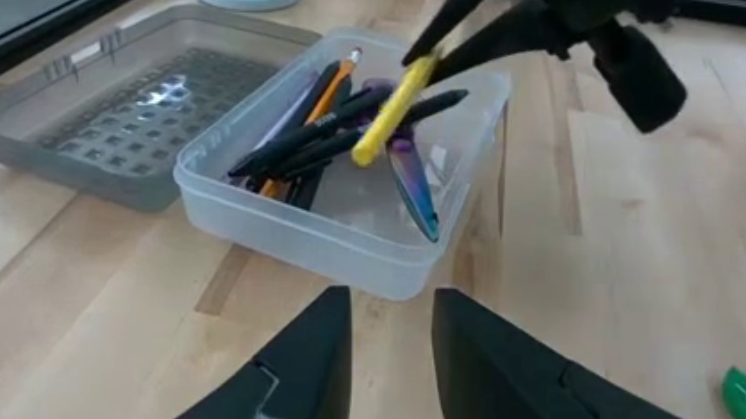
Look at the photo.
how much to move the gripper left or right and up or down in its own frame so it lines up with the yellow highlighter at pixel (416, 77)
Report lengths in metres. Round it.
right 0.03 m and up 0.02 m
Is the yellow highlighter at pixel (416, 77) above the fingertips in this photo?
yes
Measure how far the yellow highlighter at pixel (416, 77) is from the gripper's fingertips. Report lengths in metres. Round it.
0.20 m
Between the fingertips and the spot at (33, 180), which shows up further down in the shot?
the fingertips
